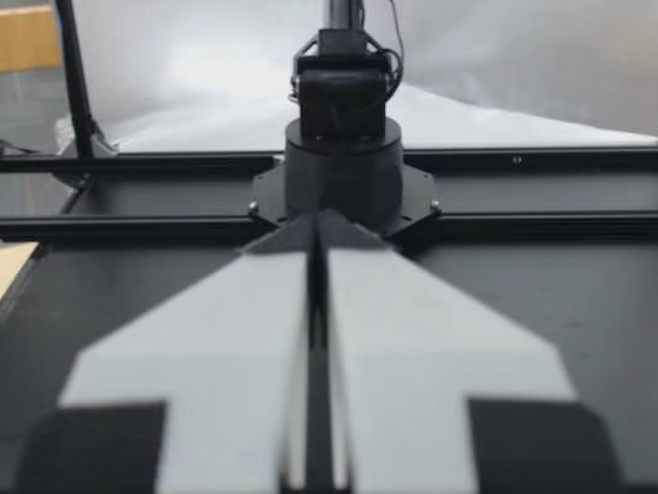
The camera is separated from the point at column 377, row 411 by 6.3 centimetres.
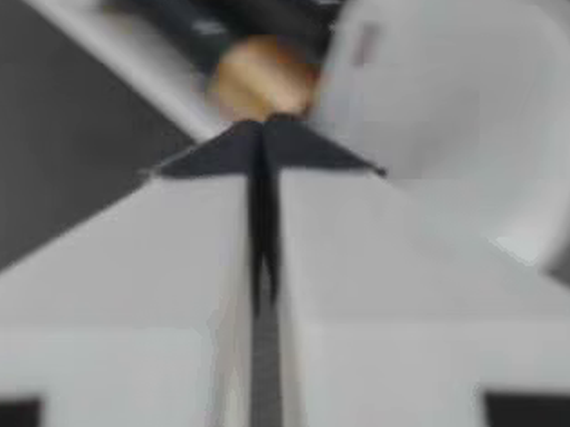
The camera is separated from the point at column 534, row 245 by 15.8 centimetres.
